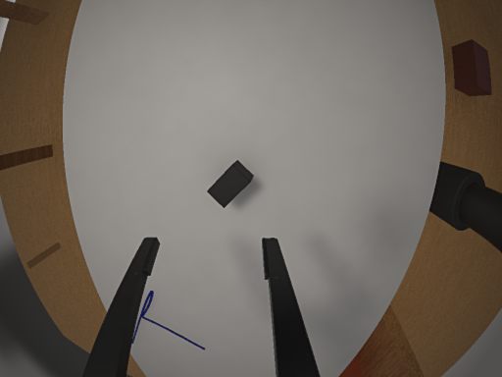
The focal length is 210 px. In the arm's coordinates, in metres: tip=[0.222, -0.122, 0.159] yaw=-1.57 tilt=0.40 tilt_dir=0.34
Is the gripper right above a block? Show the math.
Block: at (230, 184)
Spot straight below the gripper: (237, 193)
Error right in the image ≈ -0.001 m
Error up in the image ≈ 0.018 m
Image right, in the arm's axes = (cos(yaw), sin(yaw)) = (cos(-1.57), sin(-1.57)) = (0.001, -1.000)
Image up, in the arm's axes = (-sin(yaw), cos(yaw)) = (1.000, 0.001)
Move = error right × image right + error up × image up = -0.001 × (0.001, -1.000) + 0.018 × (1.000, 0.001) = (0.018, 0.001) m
Target = tip + move = (0.222, -0.122) + (0.018, 0.001) = (0.240, -0.121) m
Length of the move = √(0.018² + 0.001²) = 0.018 m
Lined up (within 0.02 m)? 0.018 < 0.02, so yes
